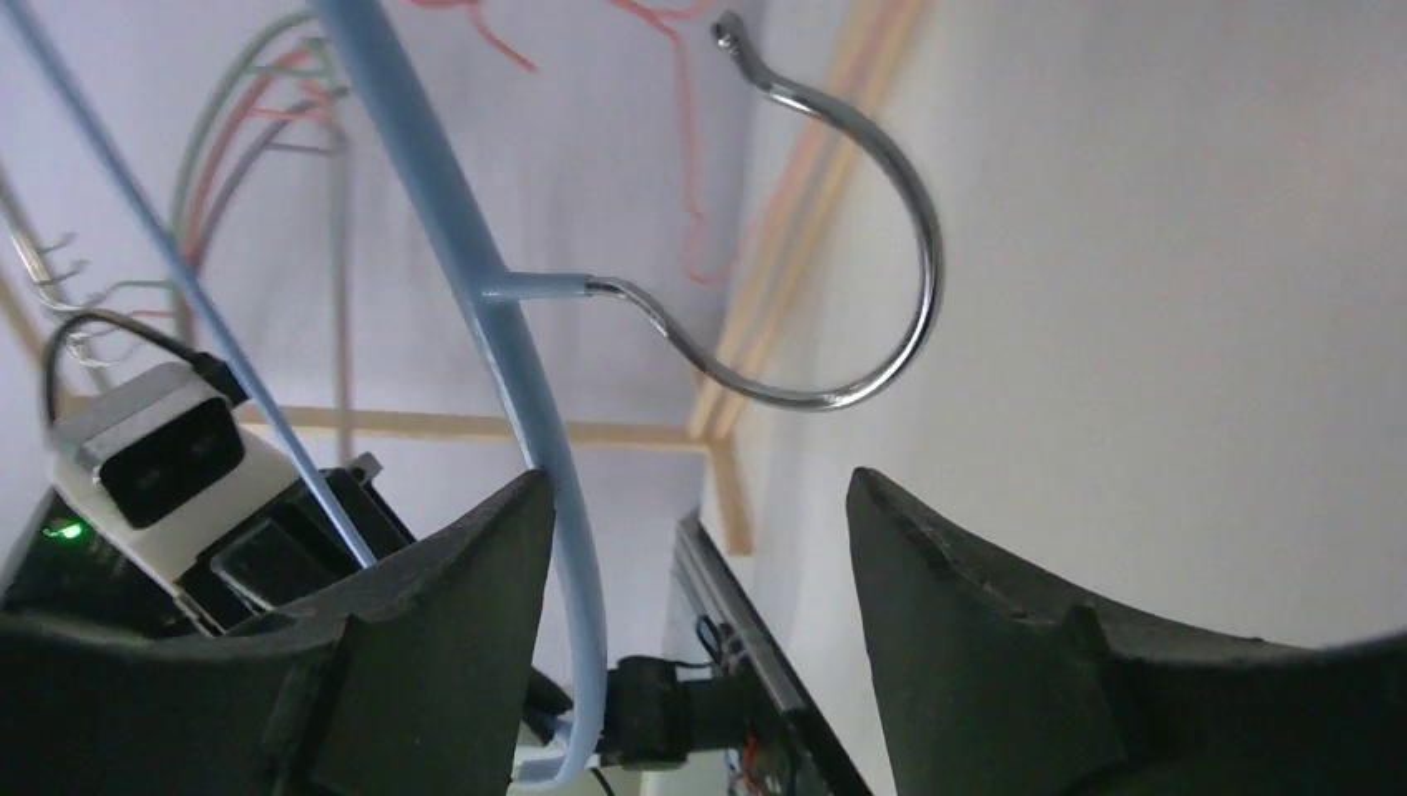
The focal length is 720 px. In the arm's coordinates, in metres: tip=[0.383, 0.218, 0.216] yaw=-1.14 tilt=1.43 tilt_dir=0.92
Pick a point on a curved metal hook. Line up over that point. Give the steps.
Curved metal hook: pixel (856, 128)
Going straight down, the gripper lands at: (1392, 490)
Error right in the image ≈ -0.276 m
Error up in the image ≈ 0.267 m
Image right, in the arm's axes = (cos(yaw), sin(yaw)) = (cos(-1.14), sin(-1.14)) = (0.418, -0.909)
Image up, in the arm's axes = (-sin(yaw), cos(yaw)) = (0.909, 0.418)
Move = error right × image right + error up × image up = -0.276 × (0.418, -0.909) + 0.267 × (0.909, 0.418) = (0.127, 0.362) m
Goal = tip + move = (0.383, 0.218) + (0.127, 0.362) = (0.510, 0.580) m
Distance to move = √(0.127² + 0.362²) = 0.384 m
Already lined up (within 0.02 m)? 0.384 ≥ 0.02, so no
